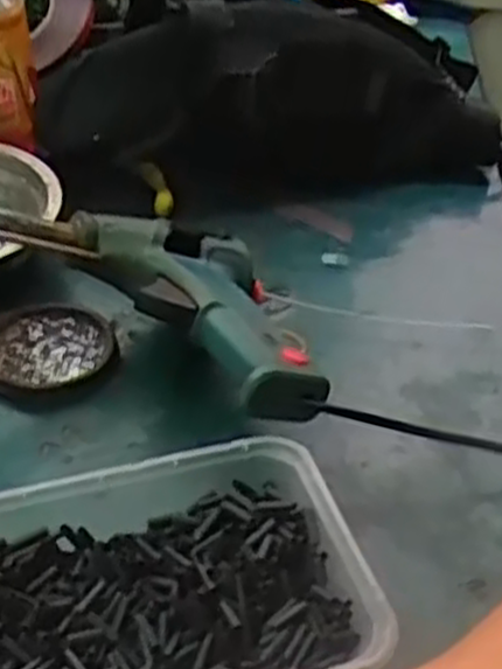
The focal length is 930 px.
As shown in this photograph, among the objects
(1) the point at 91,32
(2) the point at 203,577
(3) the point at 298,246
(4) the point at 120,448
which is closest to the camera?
(2) the point at 203,577

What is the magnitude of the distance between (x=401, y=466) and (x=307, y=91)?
9.65 inches

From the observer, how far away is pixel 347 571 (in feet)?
1.103

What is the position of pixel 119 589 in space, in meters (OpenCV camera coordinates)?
(-0.050, 0.097, 0.348)

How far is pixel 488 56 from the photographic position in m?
0.787

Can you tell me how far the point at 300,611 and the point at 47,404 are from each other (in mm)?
174

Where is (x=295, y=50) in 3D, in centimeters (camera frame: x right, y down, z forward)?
(2.5, -15.8, 53.4)

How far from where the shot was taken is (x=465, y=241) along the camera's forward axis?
547 millimetres

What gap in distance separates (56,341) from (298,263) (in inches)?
5.59

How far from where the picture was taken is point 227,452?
37.5cm

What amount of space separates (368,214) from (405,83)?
2.96 inches

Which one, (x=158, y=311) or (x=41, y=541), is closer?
(x=41, y=541)

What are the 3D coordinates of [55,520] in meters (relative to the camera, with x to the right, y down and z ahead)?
(-0.077, 0.073, 0.359)

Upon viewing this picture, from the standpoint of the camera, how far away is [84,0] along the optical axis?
2.231 feet

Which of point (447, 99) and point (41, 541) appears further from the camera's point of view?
point (447, 99)

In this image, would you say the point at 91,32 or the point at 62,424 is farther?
the point at 91,32

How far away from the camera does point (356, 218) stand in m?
0.551

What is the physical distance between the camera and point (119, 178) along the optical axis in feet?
1.839

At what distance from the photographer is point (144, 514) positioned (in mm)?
371

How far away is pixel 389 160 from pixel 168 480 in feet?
0.970

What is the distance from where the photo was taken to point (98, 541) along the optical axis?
1.203 feet

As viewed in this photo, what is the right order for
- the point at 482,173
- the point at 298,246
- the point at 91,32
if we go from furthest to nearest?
1. the point at 91,32
2. the point at 482,173
3. the point at 298,246

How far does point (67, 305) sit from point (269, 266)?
4.32 inches
